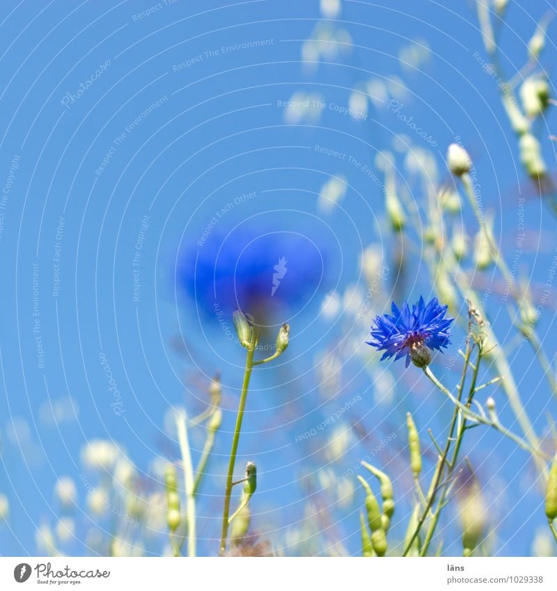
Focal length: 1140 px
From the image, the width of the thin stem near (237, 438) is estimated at 2 millimeters.
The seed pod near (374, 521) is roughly 6 millimeters across.
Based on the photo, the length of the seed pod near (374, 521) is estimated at 37 millimeters.
